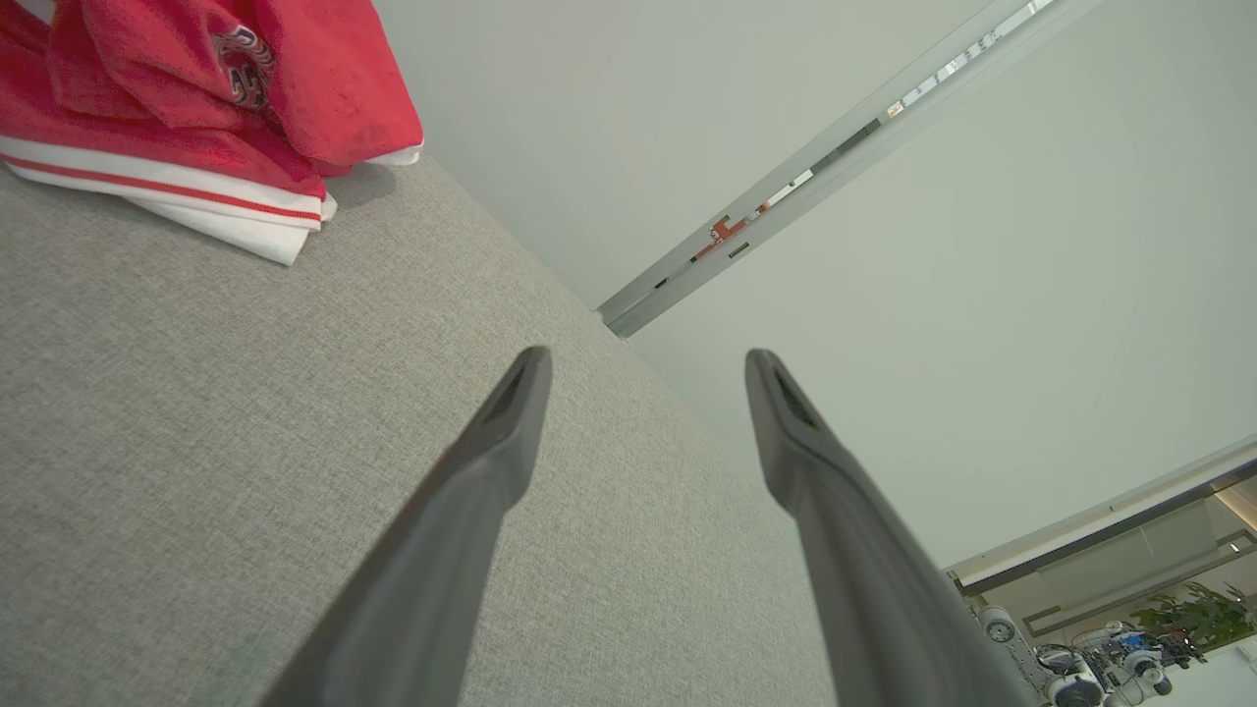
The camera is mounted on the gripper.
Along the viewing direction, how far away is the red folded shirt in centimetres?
18.8 cm
